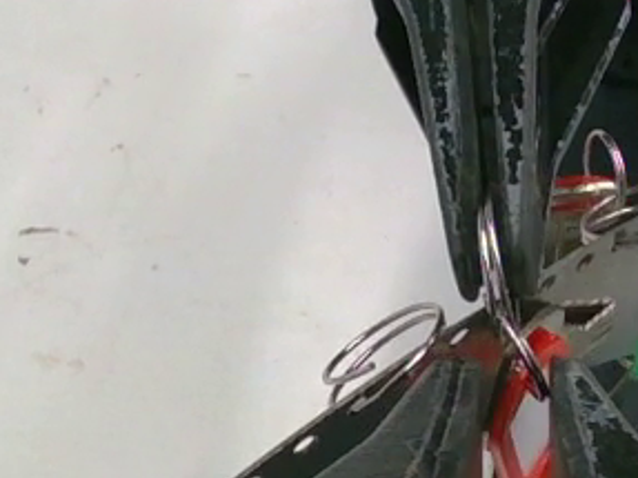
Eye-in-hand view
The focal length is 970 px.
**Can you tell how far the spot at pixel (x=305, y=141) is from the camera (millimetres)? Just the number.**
485

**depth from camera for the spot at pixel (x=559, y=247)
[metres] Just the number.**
0.148

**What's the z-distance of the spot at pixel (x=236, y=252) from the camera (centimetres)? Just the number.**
46.0

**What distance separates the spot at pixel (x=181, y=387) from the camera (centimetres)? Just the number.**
43.1

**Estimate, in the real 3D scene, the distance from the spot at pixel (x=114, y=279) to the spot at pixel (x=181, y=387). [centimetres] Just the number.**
6.2

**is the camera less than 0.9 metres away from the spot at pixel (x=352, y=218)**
yep

